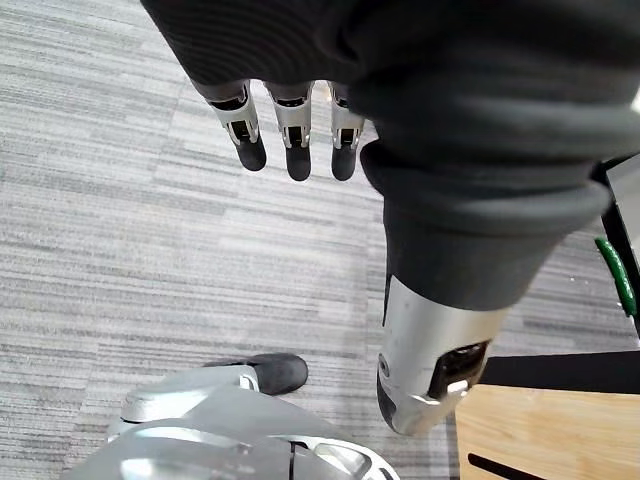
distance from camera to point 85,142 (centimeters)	66
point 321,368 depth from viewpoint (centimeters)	60
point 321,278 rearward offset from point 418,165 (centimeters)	60
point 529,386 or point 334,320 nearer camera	point 529,386
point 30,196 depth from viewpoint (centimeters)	60
